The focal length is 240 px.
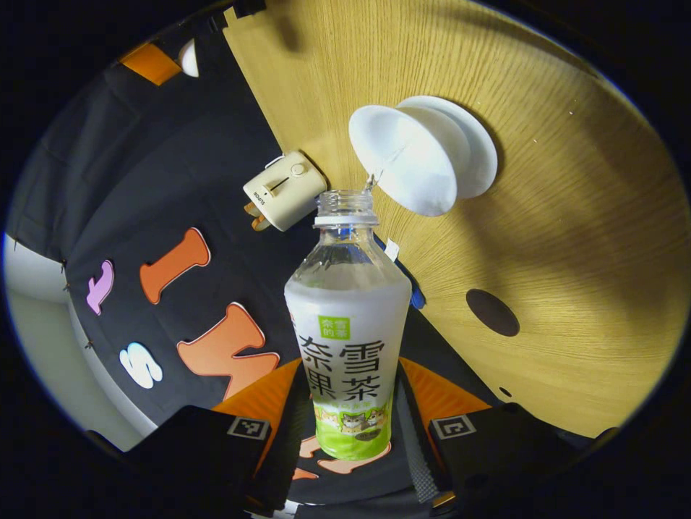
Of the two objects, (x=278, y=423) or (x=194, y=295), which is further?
(x=194, y=295)

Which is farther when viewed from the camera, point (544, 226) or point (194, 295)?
point (194, 295)

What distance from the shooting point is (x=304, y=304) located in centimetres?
8.8

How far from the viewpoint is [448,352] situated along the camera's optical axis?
0.585 meters

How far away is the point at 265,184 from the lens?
0.468 m

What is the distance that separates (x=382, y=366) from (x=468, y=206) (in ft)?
0.588

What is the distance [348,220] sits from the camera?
0.096m

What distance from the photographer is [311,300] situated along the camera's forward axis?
0.283 ft

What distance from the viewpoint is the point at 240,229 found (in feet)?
2.214

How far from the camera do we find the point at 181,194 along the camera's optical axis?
0.546m

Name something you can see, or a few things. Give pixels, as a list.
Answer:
- water bottle (348,326)

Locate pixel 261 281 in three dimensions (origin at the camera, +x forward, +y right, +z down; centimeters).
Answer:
(63.3, -24.3, 7.2)

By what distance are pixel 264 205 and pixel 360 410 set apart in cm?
47.0

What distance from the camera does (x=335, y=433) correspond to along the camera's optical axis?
0.103 meters

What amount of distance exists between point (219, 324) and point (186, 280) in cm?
21.4

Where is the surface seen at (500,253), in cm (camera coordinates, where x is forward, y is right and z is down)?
(19.3, 15.4, -0.8)

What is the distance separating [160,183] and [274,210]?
431 millimetres

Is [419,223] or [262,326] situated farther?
[262,326]
